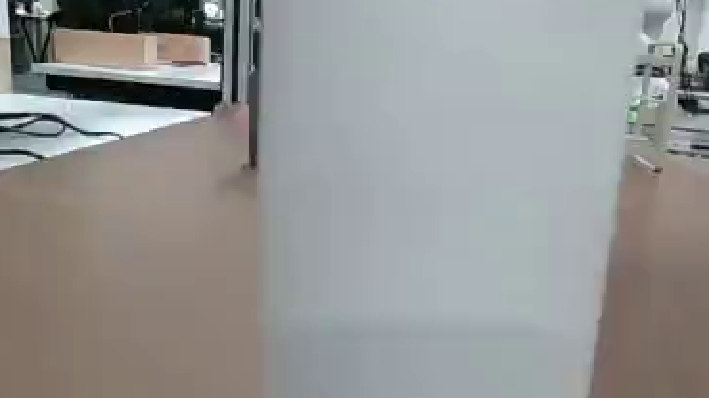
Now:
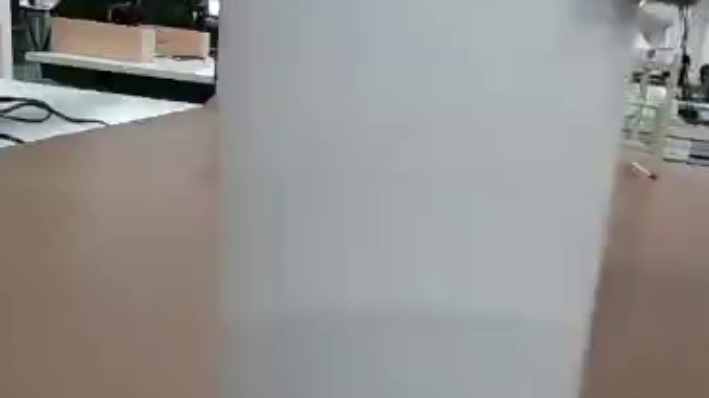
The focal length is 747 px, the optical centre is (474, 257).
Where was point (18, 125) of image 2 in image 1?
[33, 140]
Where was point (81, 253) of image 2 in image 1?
[114, 268]
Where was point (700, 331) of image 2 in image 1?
out of view
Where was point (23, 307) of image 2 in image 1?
[68, 322]
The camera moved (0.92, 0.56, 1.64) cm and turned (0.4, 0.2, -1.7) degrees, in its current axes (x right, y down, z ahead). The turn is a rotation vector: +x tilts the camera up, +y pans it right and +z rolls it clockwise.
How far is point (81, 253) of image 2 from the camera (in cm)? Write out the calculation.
Same point in image 1: (114, 268)
Lens distortion: small
Corrected for the turn = (114, 268) rotated by (-0.4, -0.2, 1.7) degrees = (111, 262)
Shift in x = 111 - 81 = 30 px
Pixels from centre = 111 - 474 = -363 px
Depth = (focal length * move right - pixels from centre * move ahead) / shift = (747 * 0.92 - (-363) * 1.64) / 30 = (687.24 - (-595.32)) / 30 = 1282.56 / 30 = 42.8 cm
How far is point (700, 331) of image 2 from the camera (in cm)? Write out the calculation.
Same point in image 1: out of view, so can't triangulate
Depth: about 43.7 cm
